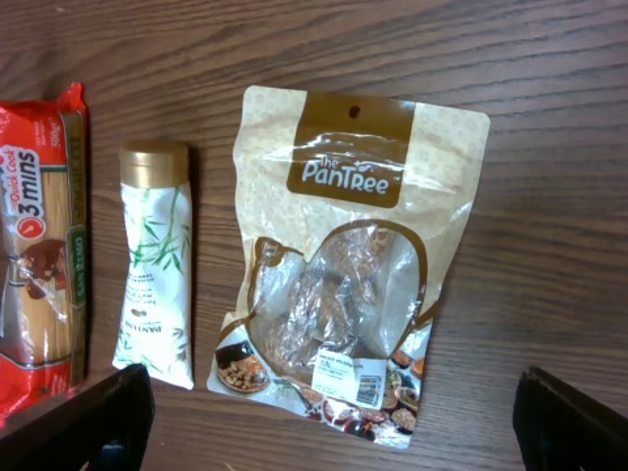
Seen from the camera, of the spot at [234, 377] and the spot at [339, 245] the further one is the spot at [234, 377].
The spot at [330, 28] is at a depth of 271 mm.
Along the camera's viewing axis, the spot at [313, 361] is 289 mm out.
Measured point to point, the spot at [339, 245] and the spot at [313, 361] are 84 mm apart.
From the lens, the spot at [22, 158] is about 339 mm away.
From the viewpoint of this photo, the spot at [607, 224] is 230 mm away.
